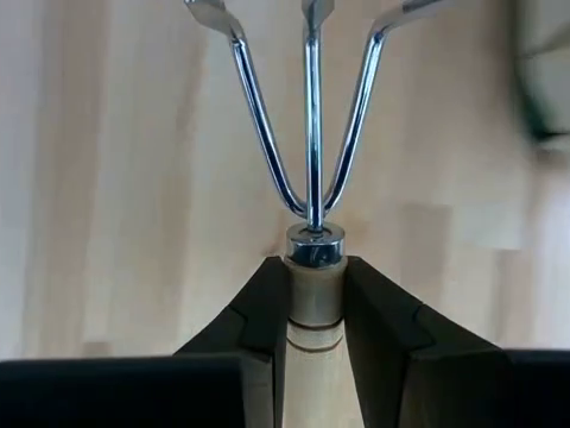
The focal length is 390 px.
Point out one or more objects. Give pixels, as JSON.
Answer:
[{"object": "tines", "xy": [310, 71]}, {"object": "three-tined rake", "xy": [312, 131]}]

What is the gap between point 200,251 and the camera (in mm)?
182

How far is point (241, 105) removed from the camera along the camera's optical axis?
180 mm

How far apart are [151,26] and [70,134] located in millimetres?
60

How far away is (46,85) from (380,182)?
0.16 meters

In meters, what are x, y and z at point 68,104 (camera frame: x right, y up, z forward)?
(-0.096, 0.048, 0.169)

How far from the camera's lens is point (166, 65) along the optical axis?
0.17 m

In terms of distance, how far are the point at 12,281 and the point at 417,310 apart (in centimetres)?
17.6

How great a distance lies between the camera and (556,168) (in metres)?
0.21

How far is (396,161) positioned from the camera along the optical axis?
19.3 cm

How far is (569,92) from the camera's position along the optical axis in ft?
0.62

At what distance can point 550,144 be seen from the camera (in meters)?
0.20

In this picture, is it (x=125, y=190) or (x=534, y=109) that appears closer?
(x=125, y=190)

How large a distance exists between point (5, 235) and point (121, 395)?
173 mm

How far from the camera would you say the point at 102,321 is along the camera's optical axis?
178 mm

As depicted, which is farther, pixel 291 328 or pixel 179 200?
pixel 179 200

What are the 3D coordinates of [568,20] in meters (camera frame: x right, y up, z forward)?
(0.138, 0.094, 0.186)

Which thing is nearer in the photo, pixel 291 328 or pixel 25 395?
pixel 25 395
